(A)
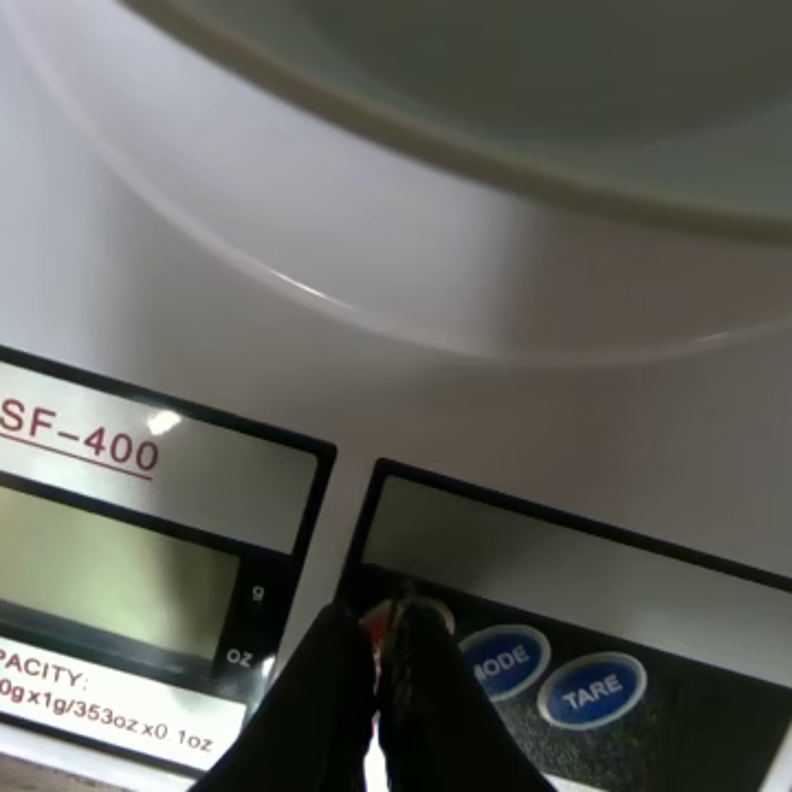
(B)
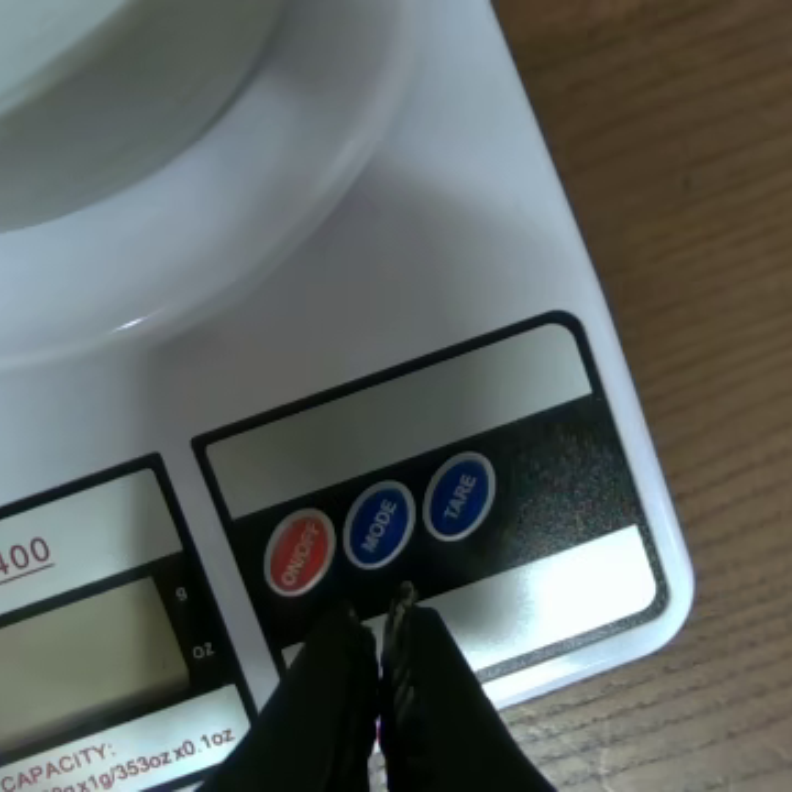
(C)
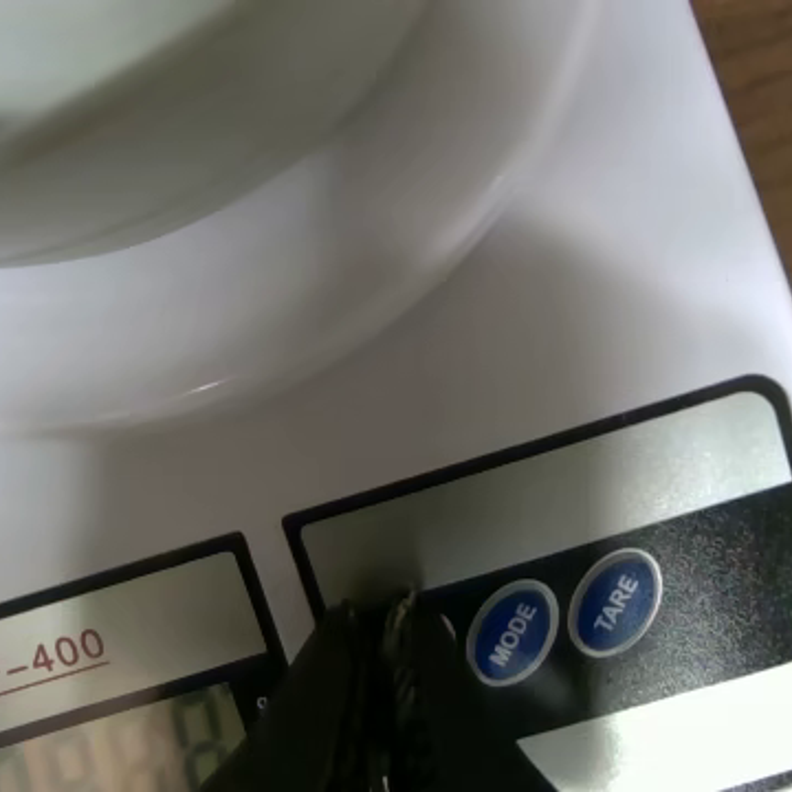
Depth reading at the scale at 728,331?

3.7 inches.

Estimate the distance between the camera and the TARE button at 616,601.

3.7 inches.

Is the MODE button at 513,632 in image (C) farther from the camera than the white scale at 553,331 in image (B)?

No.

